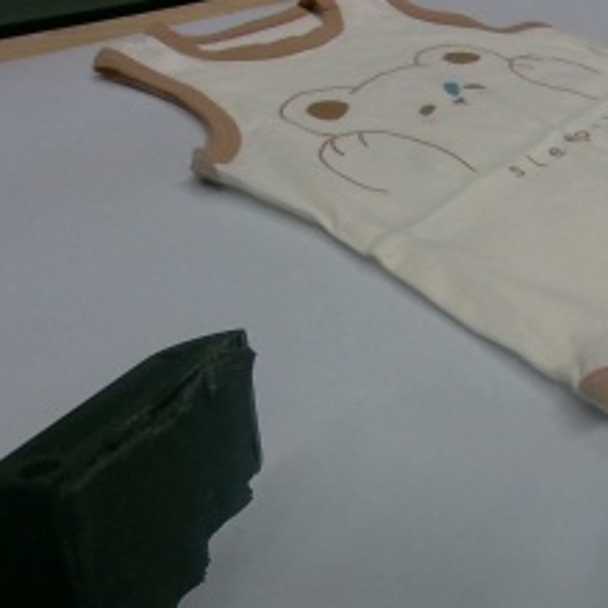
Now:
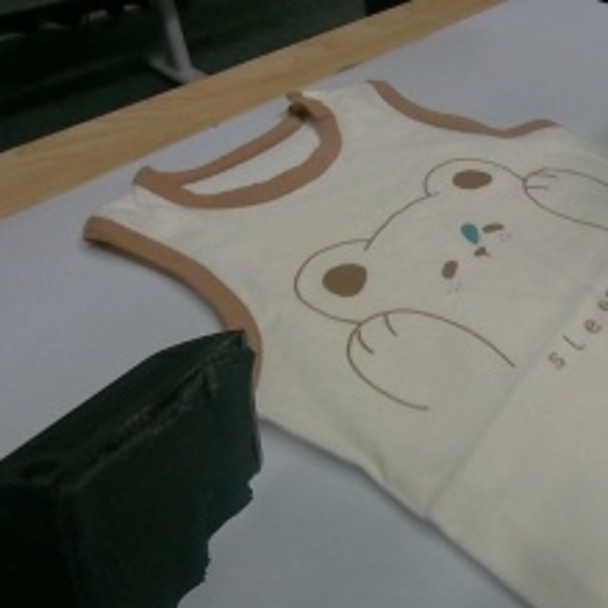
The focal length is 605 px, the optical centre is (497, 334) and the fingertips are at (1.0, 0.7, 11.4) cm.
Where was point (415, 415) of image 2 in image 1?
[373, 193]
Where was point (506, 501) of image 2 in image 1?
[448, 249]
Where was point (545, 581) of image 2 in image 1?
[473, 300]
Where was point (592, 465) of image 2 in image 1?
[538, 236]
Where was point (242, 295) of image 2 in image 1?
[231, 112]
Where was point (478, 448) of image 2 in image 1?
[429, 217]
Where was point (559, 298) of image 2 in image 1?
[528, 133]
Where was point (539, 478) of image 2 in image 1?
[484, 239]
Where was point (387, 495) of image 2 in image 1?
[334, 239]
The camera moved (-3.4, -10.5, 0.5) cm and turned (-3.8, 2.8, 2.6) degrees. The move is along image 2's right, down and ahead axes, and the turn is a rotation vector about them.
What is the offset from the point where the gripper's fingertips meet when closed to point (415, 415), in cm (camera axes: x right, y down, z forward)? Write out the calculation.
Match in image 1: (373, 193)
Lens distortion: small
Corrected for the turn = (373, 193) rotated by (3.8, -2.8, -2.6) degrees = (332, 155)
Parallax in y = 155 - 415 = -260 px
Pixels from centre = 155 - 334 = -179 px
Depth = (focal length * move down - pixels from centre * move ahead) / parallax = (605 * (-10.5) - (-179) * 0.5) / (-260) = (-6352.5 - (-89.5)) / (-260) = -6263 / (-260) = 24.1 cm
Right of the camera = (x - centre x) * depth / focal length = (415 - 497) * 24.1 / 605 = -3.3 cm
Down from the camera = (y - centre y) * depth / focal length = (415 - 334) * 24.1 / 605 = 3.2 cm
From the fingertips = (right, down, depth) - fingertips = (-3.3, 3.2, 24.1) - (1.0, 0.7, 11.4) = (-4.3, 2.5, 12.7) cm
Would closing now pinch that exact spot? no
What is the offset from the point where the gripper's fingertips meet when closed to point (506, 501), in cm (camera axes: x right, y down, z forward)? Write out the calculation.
Match in image 1: (448, 249)
Lens distortion: small
Corrected for the turn = (448, 249) rotated by (3.8, -2.8, -2.6) degrees = (413, 210)
Parallax in y = 210 - 501 = -291 px
Pixels from centre = 210 - 334 = -124 px
Depth = (focal length * move down - pixels from centre * move ahead) / parallax = (605 * (-10.5) - (-124) * 0.5) / (-291) = (-6352.5 - (-62)) / (-291) = -6290.5 / (-291) = 21.6 cm
Right of the camera = (x - centre x) * depth / focal length = (506 - 497) * 21.6 / 605 = 0.3 cm
Down from the camera = (y - centre y) * depth / focal length = (501 - 334) * 21.6 / 605 = 6.0 cm
From the fingertips = (right, down, depth) - fingertips = (0.3, 6.0, 21.6) - (1.0, 0.7, 11.4) = (-0.7, 5.3, 10.2) cm
Would closing now pinch that exact spot? no
